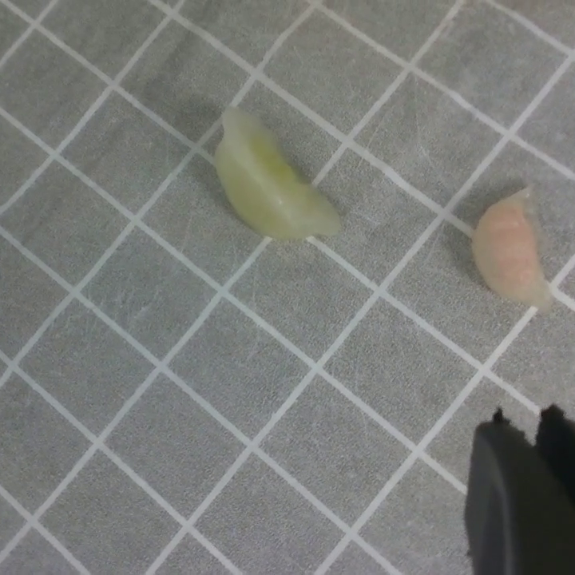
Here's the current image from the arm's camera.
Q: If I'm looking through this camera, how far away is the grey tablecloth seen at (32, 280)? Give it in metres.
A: Its depth is about 0.305 metres.
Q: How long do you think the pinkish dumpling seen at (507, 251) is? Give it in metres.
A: I'd say 0.038 metres.
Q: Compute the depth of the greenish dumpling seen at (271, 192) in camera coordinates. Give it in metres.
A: Its depth is about 0.275 metres.
